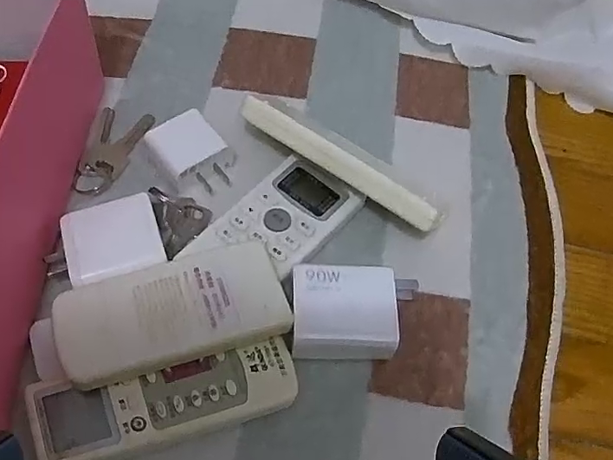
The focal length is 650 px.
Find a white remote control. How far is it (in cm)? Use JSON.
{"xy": [300, 203], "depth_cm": 37.8}
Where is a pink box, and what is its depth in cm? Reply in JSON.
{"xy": [21, 11], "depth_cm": 38.1}
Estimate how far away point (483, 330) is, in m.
0.361
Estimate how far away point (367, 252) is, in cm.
38.1
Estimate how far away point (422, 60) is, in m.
0.443
